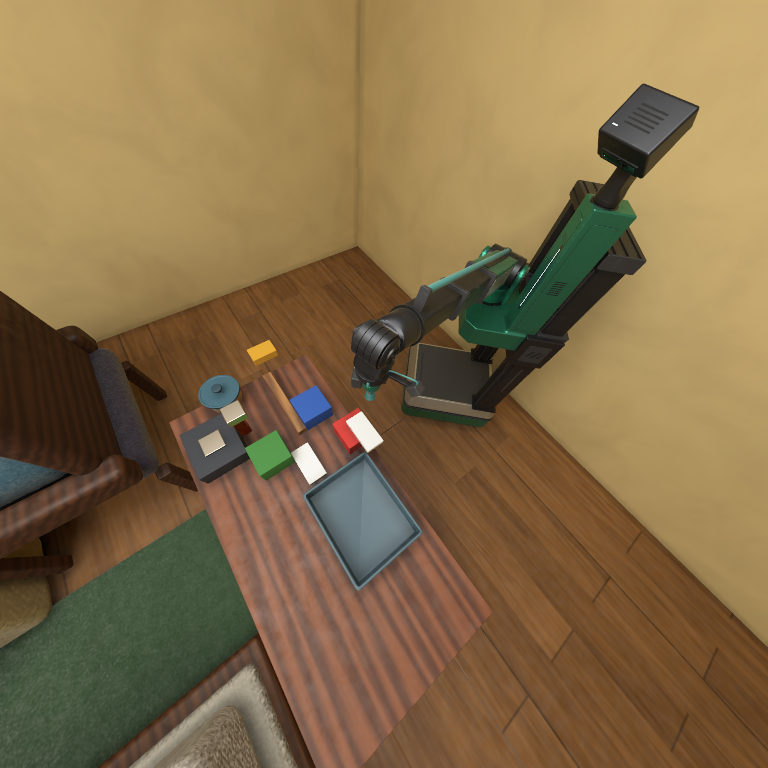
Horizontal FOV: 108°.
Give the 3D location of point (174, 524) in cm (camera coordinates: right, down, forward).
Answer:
(-107.7, 72.2, 143.3)

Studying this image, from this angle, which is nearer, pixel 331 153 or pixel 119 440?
pixel 119 440

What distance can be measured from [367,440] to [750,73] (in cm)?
140.3

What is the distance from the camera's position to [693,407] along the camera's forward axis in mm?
1168

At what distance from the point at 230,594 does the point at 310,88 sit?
2719 millimetres

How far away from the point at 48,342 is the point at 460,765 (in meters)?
2.323

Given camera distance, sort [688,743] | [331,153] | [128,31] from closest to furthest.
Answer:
[128,31], [688,743], [331,153]

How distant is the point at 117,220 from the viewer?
1525 millimetres

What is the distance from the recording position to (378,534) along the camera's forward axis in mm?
802

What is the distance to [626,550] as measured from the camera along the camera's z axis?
1569mm

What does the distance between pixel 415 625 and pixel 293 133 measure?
2.466 meters

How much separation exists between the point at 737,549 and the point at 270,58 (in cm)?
330.1

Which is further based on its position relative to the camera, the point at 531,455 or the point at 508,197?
the point at 531,455

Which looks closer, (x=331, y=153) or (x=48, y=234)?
(x=48, y=234)

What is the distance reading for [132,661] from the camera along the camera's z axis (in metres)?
1.164

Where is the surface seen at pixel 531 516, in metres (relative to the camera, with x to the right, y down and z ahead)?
(0.853, 0.766, 1.612)

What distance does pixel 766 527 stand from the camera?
1.168 meters

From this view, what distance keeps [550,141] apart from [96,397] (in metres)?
2.129

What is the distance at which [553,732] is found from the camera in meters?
1.190

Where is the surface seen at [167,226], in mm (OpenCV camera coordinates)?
(-1302, -948, 1678)

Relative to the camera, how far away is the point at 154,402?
1740mm

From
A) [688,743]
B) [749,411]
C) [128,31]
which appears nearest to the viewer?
[749,411]

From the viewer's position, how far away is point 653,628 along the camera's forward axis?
140.2 cm
